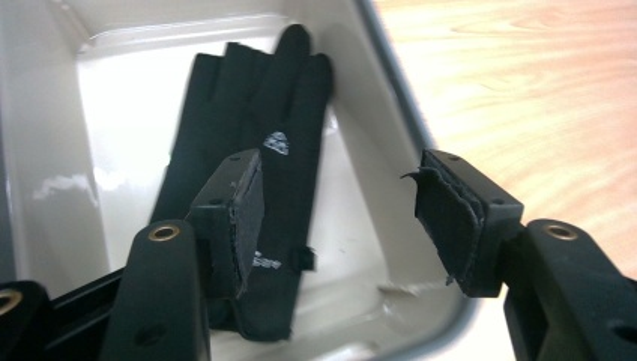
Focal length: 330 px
(1) Relative to the camera, is the spot at pixel (460, 53) farther off than the spot at pixel (89, 98)? (Y/N)
Solution: Y
(2) distance camera the spot at pixel (33, 223)
Use centimetres. A rough figure will do.
Solution: approximately 14 centimetres
(3) The spot at pixel (15, 128) — depth? Use centimetres. A rough figure will do.
Solution: approximately 14 centimetres
(4) How far does the spot at pixel (290, 137) lie from the point of view of this shot? Use centimetres. A rough figure will do.
Solution: approximately 22 centimetres
(5) What distance is there between the spot at pixel (460, 53) and the spot at pixel (33, 223)? Use centimetres. A rough figure will do.
Solution: approximately 34 centimetres
